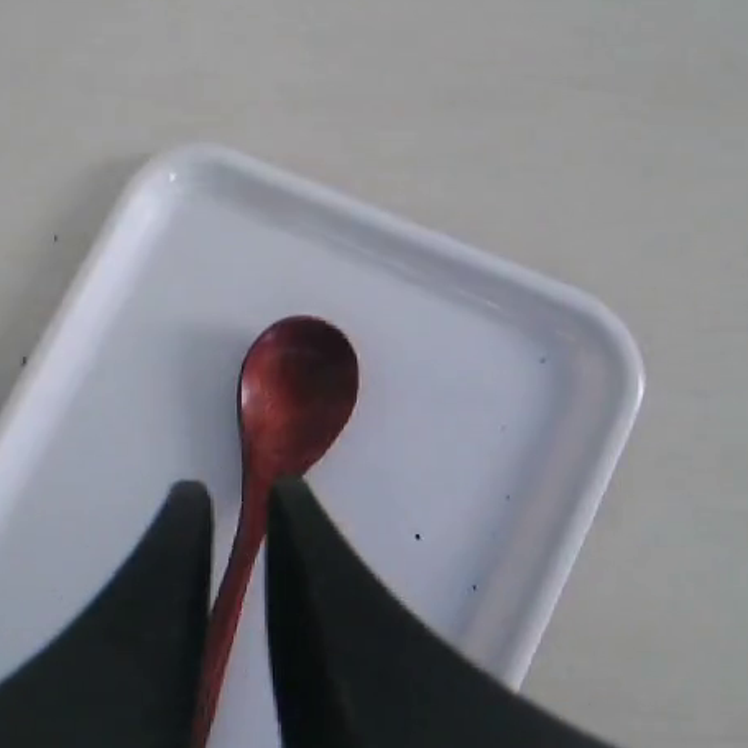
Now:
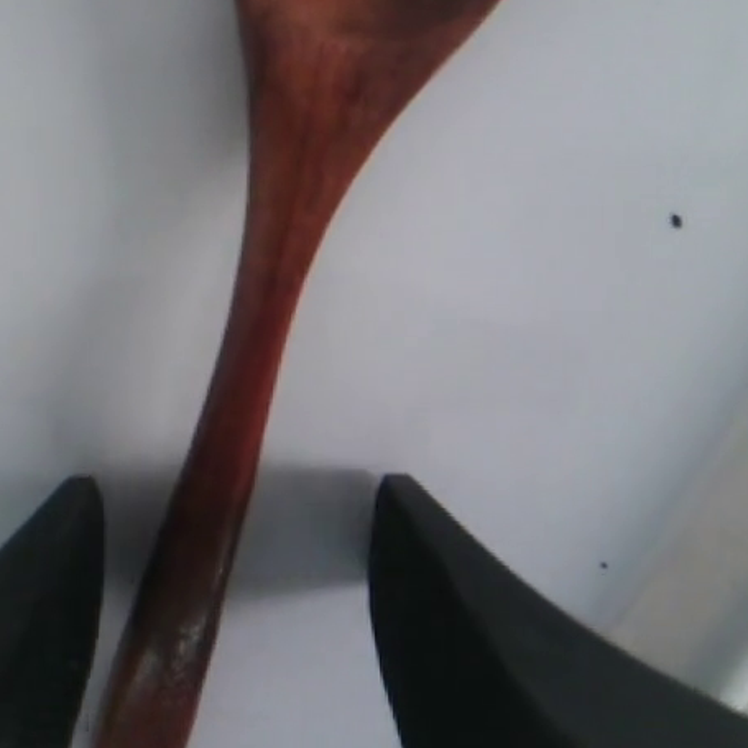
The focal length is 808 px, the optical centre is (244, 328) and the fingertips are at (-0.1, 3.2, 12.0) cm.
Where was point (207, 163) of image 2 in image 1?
[228, 495]
